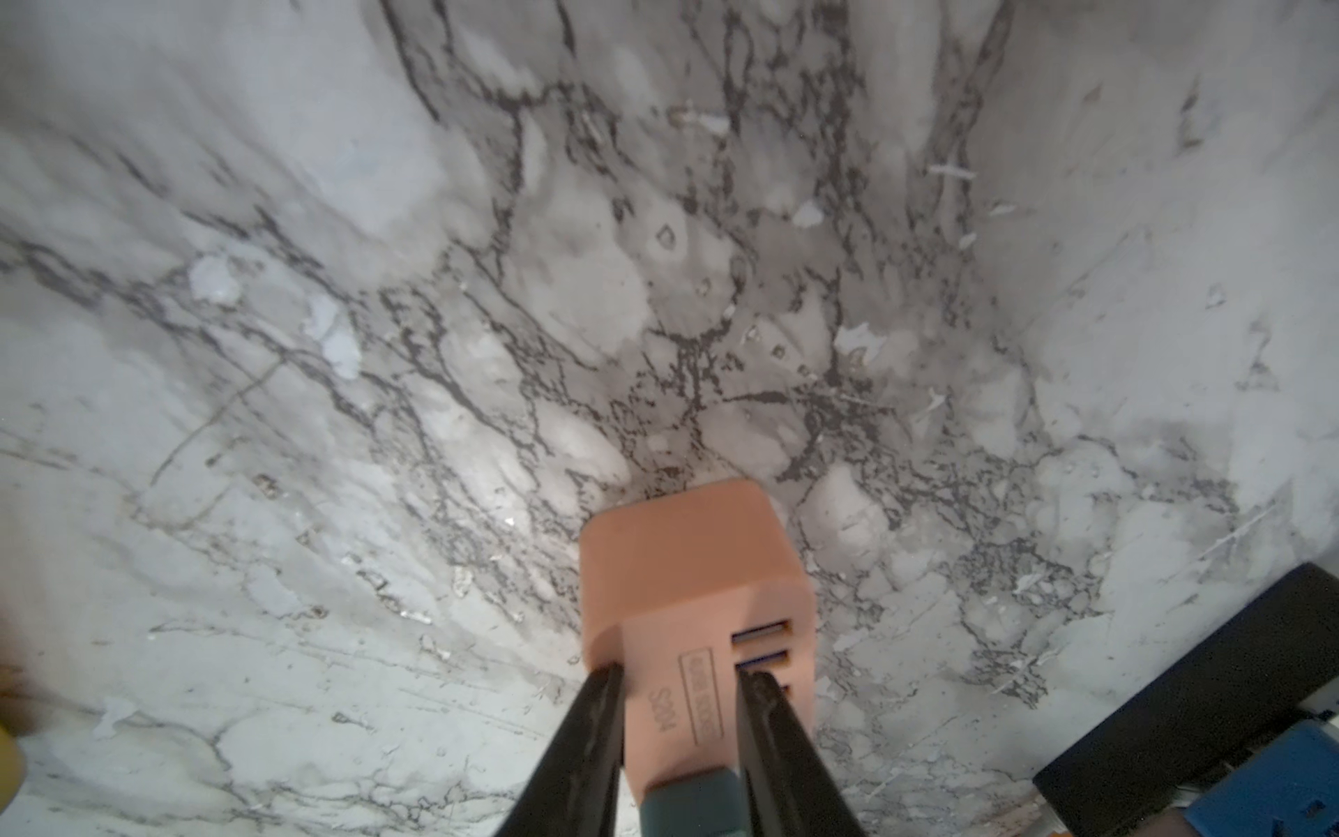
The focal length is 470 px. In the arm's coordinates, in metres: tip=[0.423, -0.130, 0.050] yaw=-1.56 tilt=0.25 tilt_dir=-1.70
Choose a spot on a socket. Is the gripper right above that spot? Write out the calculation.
Socket: pixel (687, 572)
Going straight down, the gripper lands at: (672, 677)
Offset right in the picture ≈ 0.005 m
Offset up in the picture ≈ 0.020 m
Picture right, in the arm's axes = (cos(yaw), sin(yaw)) = (cos(-1.56), sin(-1.56)) = (0.011, -1.000)
Picture up, in the arm's axes = (-sin(yaw), cos(yaw)) = (1.000, 0.011)
Move = offset right · picture right + offset up · picture up = 0.005 · (0.011, -1.000) + 0.020 · (1.000, 0.011) = (0.020, -0.005) m
Target = tip + move = (0.423, -0.130) + (0.020, -0.005) = (0.443, -0.135) m
Length of the move = √(0.020² + (-0.005)²) = 0.021 m
Lined up (within 0.02 m)? 0.021 ≥ 0.02, so no
